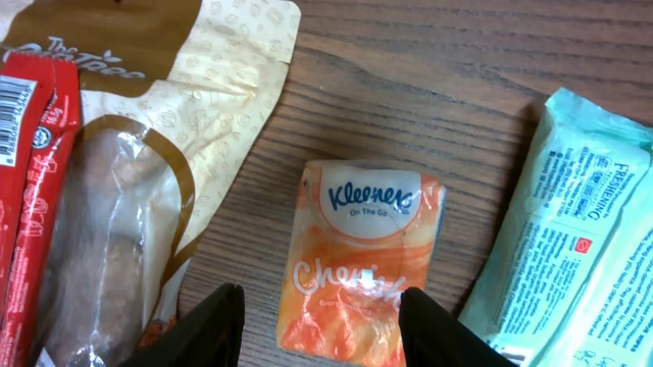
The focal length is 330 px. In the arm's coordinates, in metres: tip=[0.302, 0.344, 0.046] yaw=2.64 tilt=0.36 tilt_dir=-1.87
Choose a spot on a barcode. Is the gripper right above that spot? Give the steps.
Barcode: at (16, 88)
Where the gripper would land: (329, 272)
Gap right in the picture ≈ -0.114 m
Gap up in the picture ≈ 0.067 m
Picture right, in the arm's axes = (cos(yaw), sin(yaw)) = (cos(2.64), sin(2.64)) = (-0.877, 0.481)
Picture up, in the arm's axes = (-sin(yaw), cos(yaw)) = (-0.481, -0.877)
Move = gap right * picture right + gap up * picture up = -0.114 * (-0.877, 0.481) + 0.067 * (-0.481, -0.877) = (0.068, -0.114) m
Goal = tip + move = (0.302, 0.344) + (0.068, -0.114) = (0.370, 0.230) m
Distance to move = sqrt(0.068^2 + (-0.114)^2) = 0.133 m
Lined up (within 0.02 m)? 0.133 >= 0.02, so no
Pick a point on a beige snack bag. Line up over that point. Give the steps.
Beige snack bag: at (182, 61)
Where the gripper would land: (329, 272)
Gap right in the picture ≈ -0.060 m
Gap up in the picture ≈ 0.080 m
Picture right, in the arm's axes = (cos(yaw), sin(yaw)) = (cos(2.64), sin(2.64)) = (-0.877, 0.481)
Picture up, in the arm's axes = (-sin(yaw), cos(yaw)) = (-0.481, -0.877)
Move = gap right * picture right + gap up * picture up = -0.060 * (-0.877, 0.481) + 0.080 * (-0.481, -0.877) = (0.014, -0.099) m
Goal = tip + move = (0.302, 0.344) + (0.014, -0.099) = (0.316, 0.245) m
Distance to move = sqrt(0.014^2 + (-0.099)^2) = 0.100 m
Lined up before moving (within 0.02 m)? 0.100 >= 0.02, so no
